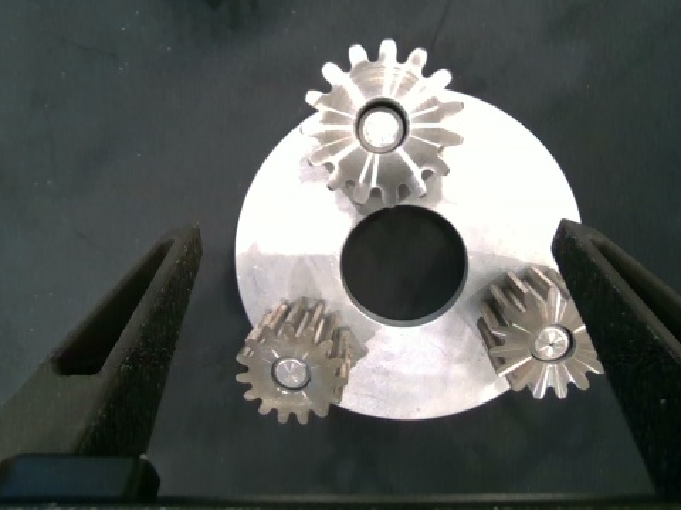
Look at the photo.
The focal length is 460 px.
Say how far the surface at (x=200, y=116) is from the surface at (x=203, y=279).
68 millimeters.
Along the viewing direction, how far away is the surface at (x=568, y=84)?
167 millimeters.
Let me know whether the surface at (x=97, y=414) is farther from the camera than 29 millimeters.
Yes.
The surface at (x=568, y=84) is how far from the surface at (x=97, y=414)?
177 millimeters.
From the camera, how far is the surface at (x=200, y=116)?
183 millimeters.
